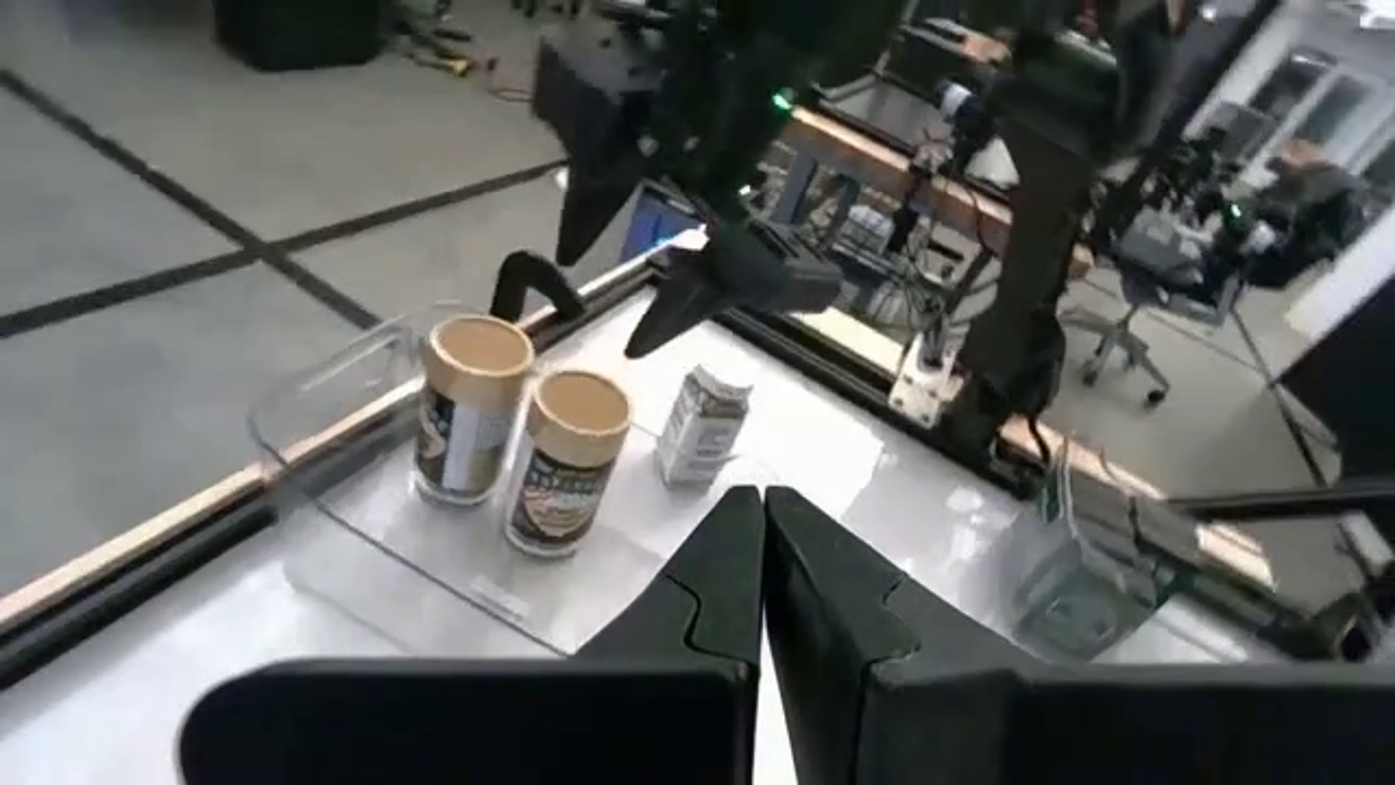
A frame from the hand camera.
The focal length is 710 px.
Tell me: right or left, which way does the bin at (325, 502) have to move to be centred across the width of the photo?
Right.
Seen in the photo, is the bin at (325, 502) positioned left or right of the white-lidded jar?
Left.
Would the white-lidded jar be too wide for fingers opened to 3 centimetres?
Yes.
